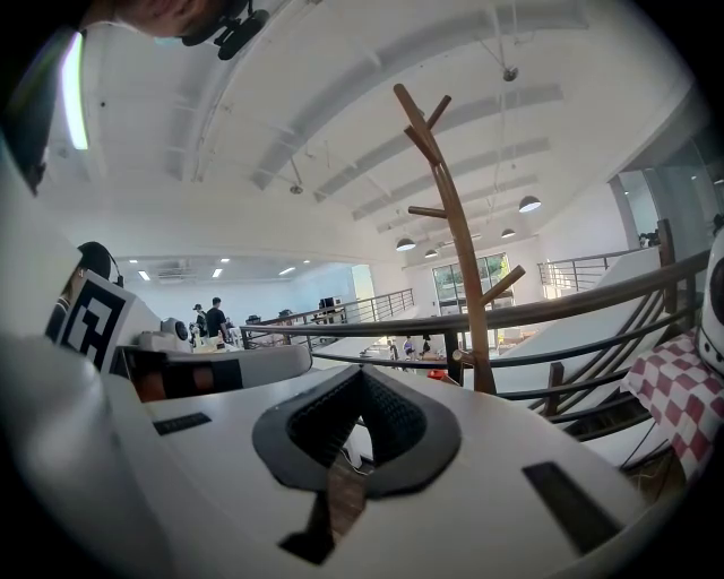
**Question:** what depth is the surface at 277,228 at
Give it in centimetres.
**Answer:** 369

**Question:** If I'm looking through this camera, how far away is the coat rack at 457,232 (centimetres)?
**Answer:** 27

**Question:** What's the camera depth reading for the surface at 396,209 (centimetres)?
**Answer:** 468

**Question:** Checking: how far is the surface at 267,313 from my camera right now (centimetres)?
**Answer:** 525

**Question:** Guess how far the surface at 317,274 is from the lens. Give it in centimetres.
**Answer:** 580

**Question:** Does the surface at 275,150 lie farther from the camera than the surface at 397,193? True or false?
**Answer:** False

**Question:** Is the surface at 371,335 less than 44 centimetres out from the lens? True or false?
**Answer:** False

**Question:** Length of the straight line joining the surface at 275,150 and the surface at 371,335 (centimetres)?
**Answer:** 305

